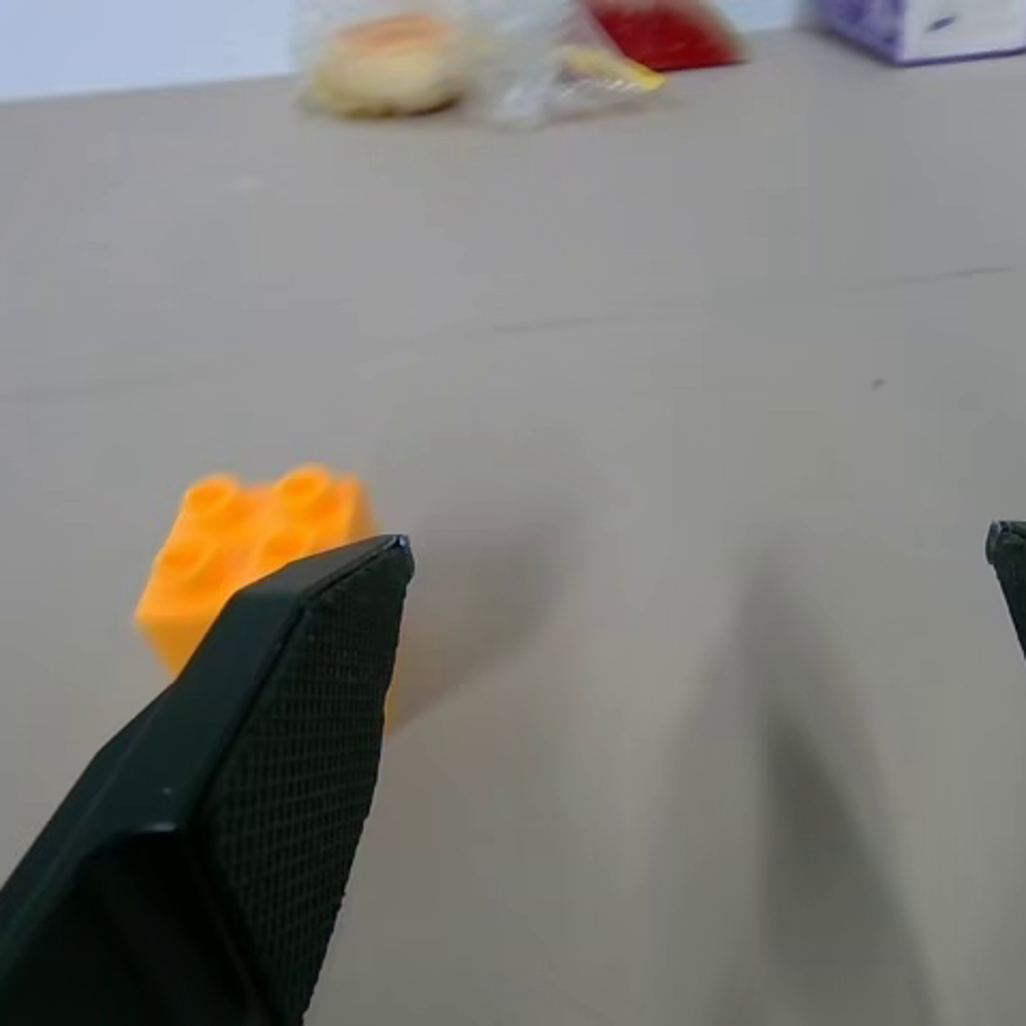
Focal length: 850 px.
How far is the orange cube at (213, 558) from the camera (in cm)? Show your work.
Actual size ≈ 4.0 cm
Endpoints: (134, 615), (335, 472)
Size in pixels = √((335 − 134)² + (615 − 472)²) = 247 px
Depth = focal length × actual size ÷ size in pixels = 850 × 4.0 ÷ 247 = 13.8 cm
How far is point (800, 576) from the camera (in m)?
0.185
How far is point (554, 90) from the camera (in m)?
0.448
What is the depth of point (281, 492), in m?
0.153
